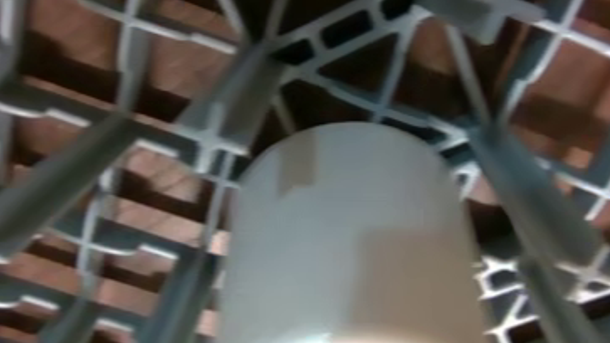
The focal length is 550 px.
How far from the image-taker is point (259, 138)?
181 mm

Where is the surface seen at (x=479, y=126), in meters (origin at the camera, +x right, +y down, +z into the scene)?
(0.055, -0.014, 0.172)

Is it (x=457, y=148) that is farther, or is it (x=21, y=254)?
(x=21, y=254)

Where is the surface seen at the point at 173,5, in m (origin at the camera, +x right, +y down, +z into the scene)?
(-0.039, -0.049, 0.168)

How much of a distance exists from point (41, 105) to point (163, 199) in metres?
0.052

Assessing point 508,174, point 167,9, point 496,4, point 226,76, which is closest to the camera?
point 496,4

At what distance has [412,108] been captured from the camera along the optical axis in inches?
6.71

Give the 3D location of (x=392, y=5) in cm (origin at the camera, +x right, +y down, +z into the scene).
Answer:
(2.6, -4.8, 16.5)

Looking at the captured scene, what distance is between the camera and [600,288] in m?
0.194

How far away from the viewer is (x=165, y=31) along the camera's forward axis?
15.9 cm

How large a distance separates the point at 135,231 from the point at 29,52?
6.7 cm

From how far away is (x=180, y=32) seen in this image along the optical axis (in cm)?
16.0

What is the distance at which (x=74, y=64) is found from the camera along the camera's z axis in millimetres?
182

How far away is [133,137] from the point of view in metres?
0.171

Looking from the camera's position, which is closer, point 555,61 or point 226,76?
point 226,76

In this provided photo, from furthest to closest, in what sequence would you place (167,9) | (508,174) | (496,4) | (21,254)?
(21,254) → (167,9) → (508,174) → (496,4)

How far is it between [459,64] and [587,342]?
3.36 inches

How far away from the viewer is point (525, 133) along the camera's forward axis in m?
0.186

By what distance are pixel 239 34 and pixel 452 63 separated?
0.216ft

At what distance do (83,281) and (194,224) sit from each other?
0.045m

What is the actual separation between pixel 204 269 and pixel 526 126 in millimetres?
119

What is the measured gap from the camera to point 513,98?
0.166m

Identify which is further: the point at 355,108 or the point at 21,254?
the point at 21,254
